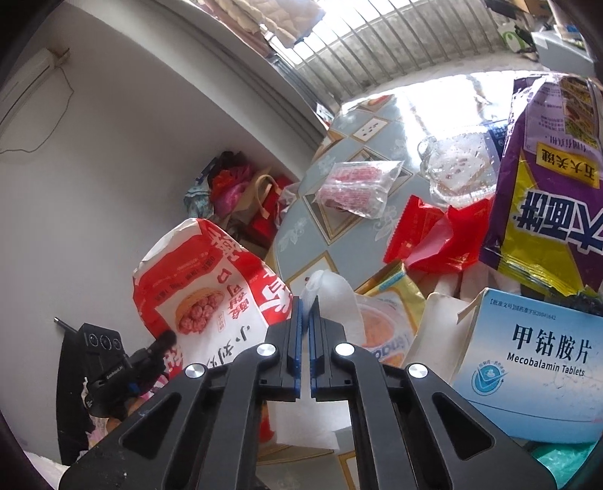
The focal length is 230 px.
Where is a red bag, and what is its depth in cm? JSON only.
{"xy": [260, 228], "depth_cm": 111.9}
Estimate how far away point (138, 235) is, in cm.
108.6
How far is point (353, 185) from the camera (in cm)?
29.8
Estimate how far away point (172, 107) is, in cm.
85.9
